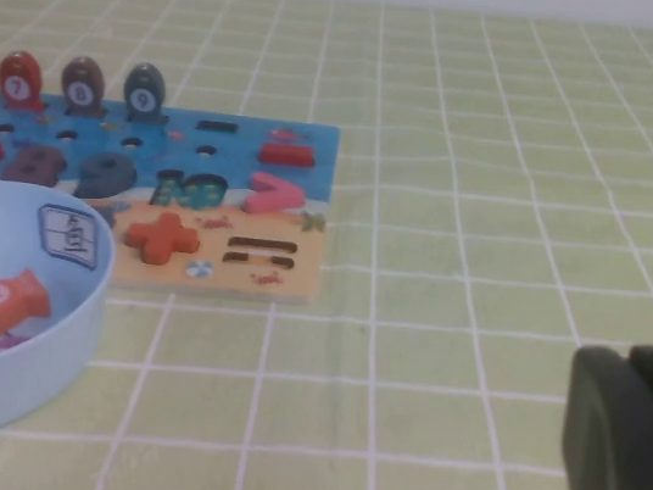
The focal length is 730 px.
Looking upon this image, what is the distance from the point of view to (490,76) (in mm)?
569

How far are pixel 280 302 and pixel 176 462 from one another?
0.10 metres

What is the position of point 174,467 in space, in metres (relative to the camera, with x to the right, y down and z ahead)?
(-0.054, 0.079, 0.262)

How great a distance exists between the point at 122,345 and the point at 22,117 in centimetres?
20.8

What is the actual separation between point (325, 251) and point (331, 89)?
0.20 m

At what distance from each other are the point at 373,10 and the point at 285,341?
1.452 feet

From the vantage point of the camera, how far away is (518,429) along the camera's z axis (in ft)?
0.93

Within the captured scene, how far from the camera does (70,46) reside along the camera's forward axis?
0.56m

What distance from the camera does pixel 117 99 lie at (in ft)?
1.59

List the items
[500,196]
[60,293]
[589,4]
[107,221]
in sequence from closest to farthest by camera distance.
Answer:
1. [60,293]
2. [107,221]
3. [500,196]
4. [589,4]

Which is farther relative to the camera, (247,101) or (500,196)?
(247,101)

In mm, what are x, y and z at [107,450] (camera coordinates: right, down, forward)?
(-79, 74, 267)

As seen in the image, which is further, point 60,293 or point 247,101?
point 247,101

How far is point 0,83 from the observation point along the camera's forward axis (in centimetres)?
45.2

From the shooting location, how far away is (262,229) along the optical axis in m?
0.37

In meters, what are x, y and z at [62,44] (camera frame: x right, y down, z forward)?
(-0.199, -0.152, 0.568)

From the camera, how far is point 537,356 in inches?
12.55

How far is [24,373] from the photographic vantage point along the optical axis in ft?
0.83

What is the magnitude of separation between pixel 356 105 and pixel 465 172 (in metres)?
0.11

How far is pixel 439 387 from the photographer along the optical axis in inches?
11.84

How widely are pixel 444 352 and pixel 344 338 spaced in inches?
1.72

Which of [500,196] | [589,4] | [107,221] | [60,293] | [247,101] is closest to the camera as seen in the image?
[60,293]

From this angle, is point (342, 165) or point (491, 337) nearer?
point (491, 337)
